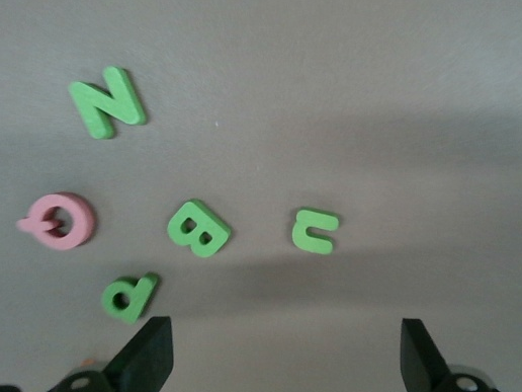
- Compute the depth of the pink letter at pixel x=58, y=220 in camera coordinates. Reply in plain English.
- 22.6 centimeters.
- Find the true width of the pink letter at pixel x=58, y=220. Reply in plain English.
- Around 3.5 centimeters, I'd say.
